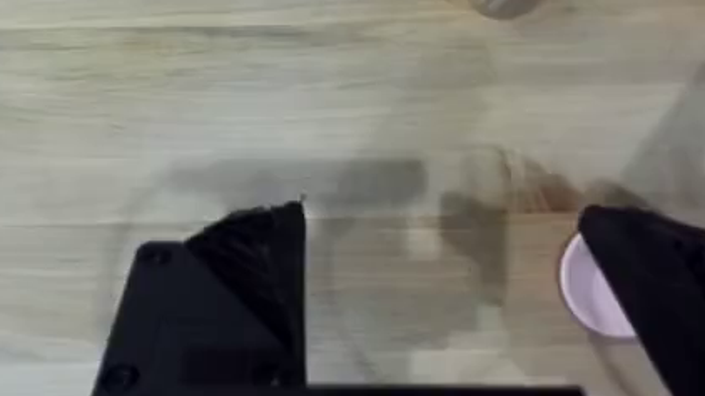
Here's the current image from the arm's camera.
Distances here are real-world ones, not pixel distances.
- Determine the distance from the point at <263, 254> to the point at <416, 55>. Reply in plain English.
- Looks like 29.9 cm.
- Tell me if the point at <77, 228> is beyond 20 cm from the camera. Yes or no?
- Yes.
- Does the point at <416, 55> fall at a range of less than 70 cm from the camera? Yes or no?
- Yes.
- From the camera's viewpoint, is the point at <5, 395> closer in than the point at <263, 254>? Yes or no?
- No.
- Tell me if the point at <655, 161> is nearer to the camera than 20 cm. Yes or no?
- No.
